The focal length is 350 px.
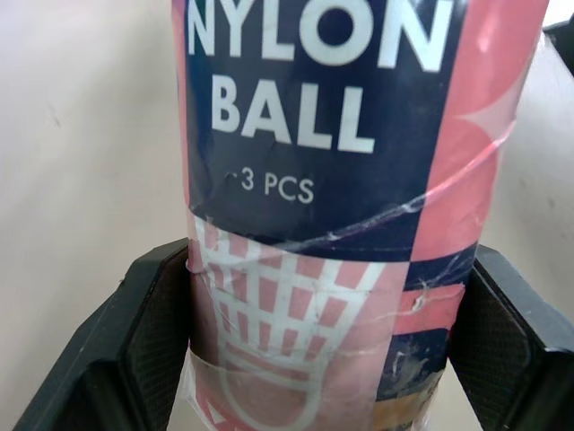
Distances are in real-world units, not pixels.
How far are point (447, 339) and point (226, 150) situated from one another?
0.056 m

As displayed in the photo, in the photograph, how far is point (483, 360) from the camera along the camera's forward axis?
0.219ft

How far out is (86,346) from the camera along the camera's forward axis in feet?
0.190

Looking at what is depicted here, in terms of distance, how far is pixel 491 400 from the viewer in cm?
6.5

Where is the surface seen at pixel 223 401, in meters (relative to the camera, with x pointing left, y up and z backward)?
(0.014, -0.040, -0.075)

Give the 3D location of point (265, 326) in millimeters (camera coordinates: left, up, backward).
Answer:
(4, -20, -63)

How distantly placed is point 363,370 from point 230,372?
0.087 ft

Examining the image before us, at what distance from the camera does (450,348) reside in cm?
7.8

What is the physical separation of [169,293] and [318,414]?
3.8cm

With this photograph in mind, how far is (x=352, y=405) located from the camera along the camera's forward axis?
0.215ft

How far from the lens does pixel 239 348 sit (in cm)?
6.7

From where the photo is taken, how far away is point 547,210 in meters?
0.184

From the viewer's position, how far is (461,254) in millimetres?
61

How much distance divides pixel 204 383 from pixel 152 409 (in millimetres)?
16

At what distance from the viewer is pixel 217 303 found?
0.218ft

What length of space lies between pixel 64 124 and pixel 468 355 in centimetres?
25.8

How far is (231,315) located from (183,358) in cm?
2.6

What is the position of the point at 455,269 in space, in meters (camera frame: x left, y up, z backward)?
(-0.029, -0.009, -0.062)
